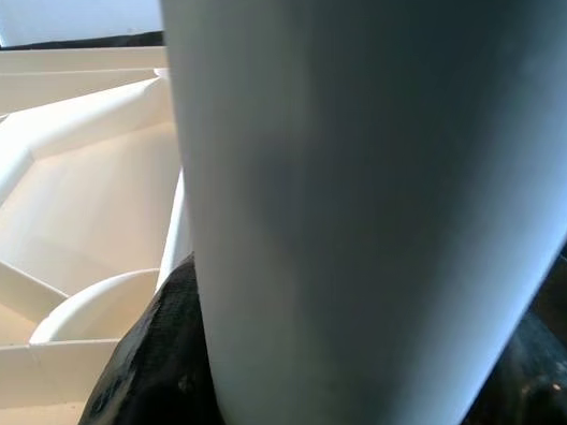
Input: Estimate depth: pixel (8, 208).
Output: approx. 0.230 m
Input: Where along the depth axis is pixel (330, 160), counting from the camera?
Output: approx. 0.048 m
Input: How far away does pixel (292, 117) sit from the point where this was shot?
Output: approx. 0.048 m
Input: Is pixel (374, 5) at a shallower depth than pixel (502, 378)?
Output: yes
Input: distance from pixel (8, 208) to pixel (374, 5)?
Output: approx. 0.246 m
